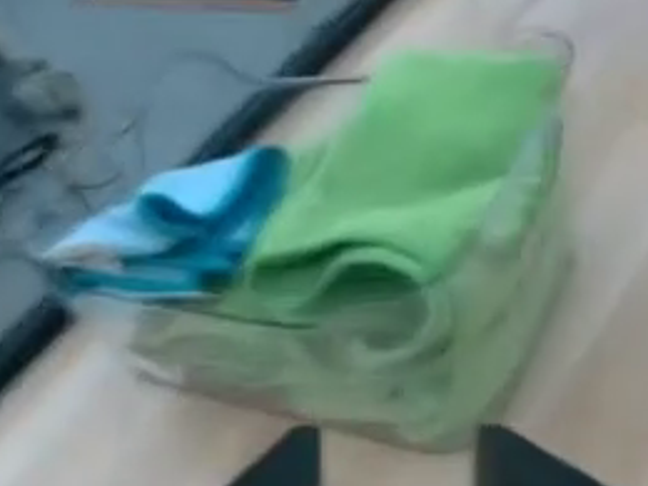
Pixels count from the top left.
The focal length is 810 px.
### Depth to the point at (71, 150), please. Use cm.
Maybe 280.2 centimetres.

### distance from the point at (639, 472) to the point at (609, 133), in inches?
Straight line: 8.9 inches.

